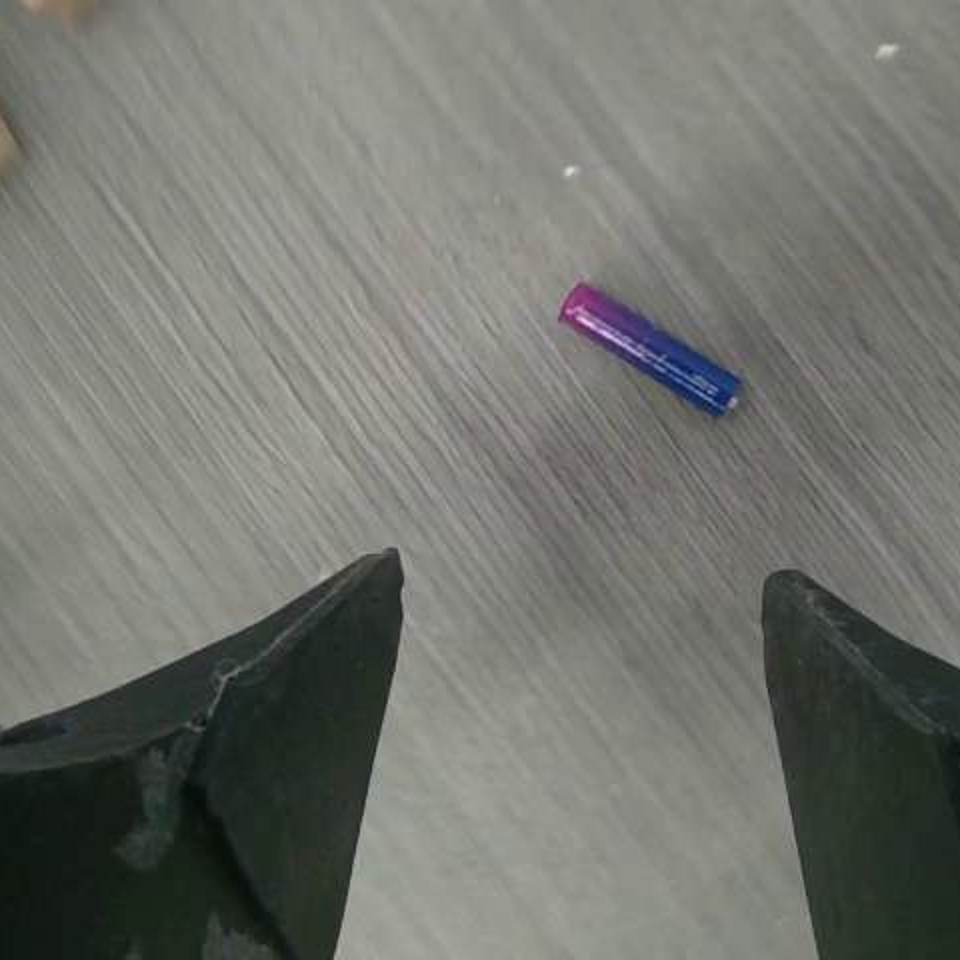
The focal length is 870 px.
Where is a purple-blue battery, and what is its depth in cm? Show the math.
Location: (593, 311)
Edges: (569, 298), (735, 403)
Span in the image = √((735 − 569)² + (403 − 298)²) = 196 px
True span ≈ 4.3 cm
Depth = focal length × true span ÷ span in the image = 870 × 4.3 ÷ 196 = 19.1 cm
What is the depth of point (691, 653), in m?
0.20
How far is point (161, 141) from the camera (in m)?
0.22
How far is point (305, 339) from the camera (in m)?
0.21
